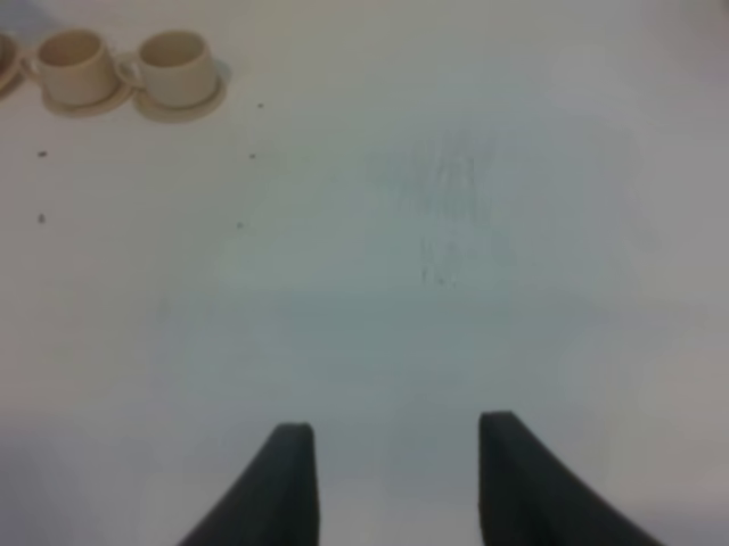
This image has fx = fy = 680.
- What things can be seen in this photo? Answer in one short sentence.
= There are cups on saucers, a pale surface with small dark marks, and two dark gripper fingers.
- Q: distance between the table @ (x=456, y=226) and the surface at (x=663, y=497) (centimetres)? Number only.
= 33.0
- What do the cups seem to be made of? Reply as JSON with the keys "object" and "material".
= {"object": "cups", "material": "ceramic"}
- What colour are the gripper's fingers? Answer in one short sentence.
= The gripper's fingers are dark grey or black.
